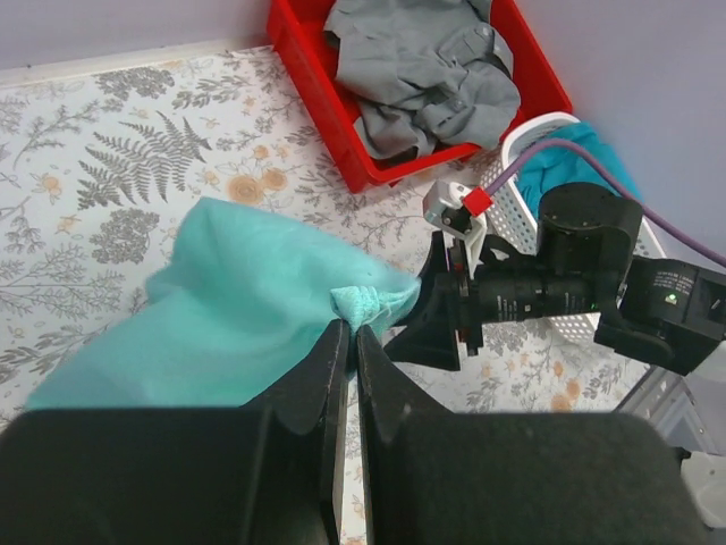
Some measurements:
**Question:** How far does the spot at 568,72 lie from the point of view of this shot? I need it in cm. Round it. Answer in JSON.
**Answer:** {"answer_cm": 72}

**Question:** Camera-to-spot at 533,45 range? I need it in cm. Round it. Answer in JSON.
**Answer:** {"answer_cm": 72}

**Question:** From the camera, how far is the spot at 589,67? I need it in cm. Round it. Answer in JSON.
**Answer:** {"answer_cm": 69}

**Question:** the depth at the spot at 171,432? I need it in cm. Round it. Answer in JSON.
**Answer:** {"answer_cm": 3}

**Question:** I need the actual distance from the spot at 420,352 to the spot at 589,67, not the on-screen one. I need it in cm. Round it. Answer in JSON.
**Answer:** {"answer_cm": 57}

**Question:** What depth would a depth sensor at the camera report for the spot at 39,453? I need it in cm. Round it. Answer in JSON.
**Answer:** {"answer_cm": 3}

**Question:** How far into the scene is the spot at 526,176, counting from the camera? I need it in cm. Round it. Answer in JSON.
**Answer:** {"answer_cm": 72}

**Question:** How far is the spot at 420,352 from where the picture was taken? I need it in cm. Round it. Answer in JSON.
**Answer:** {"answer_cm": 42}

